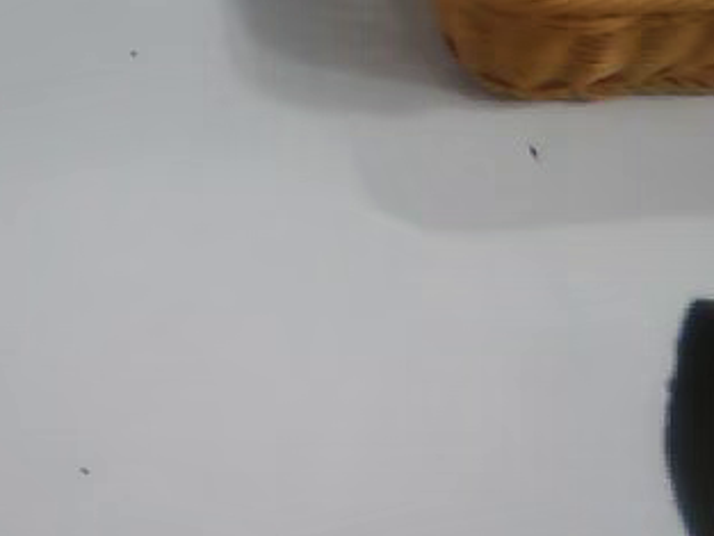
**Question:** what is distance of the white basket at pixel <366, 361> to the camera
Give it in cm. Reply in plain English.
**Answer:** I can't find the white basket in this picture.

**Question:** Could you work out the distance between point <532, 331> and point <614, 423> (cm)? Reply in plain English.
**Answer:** 4.1 cm

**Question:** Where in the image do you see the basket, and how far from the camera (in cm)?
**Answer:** <619, 42>, 42.9 cm

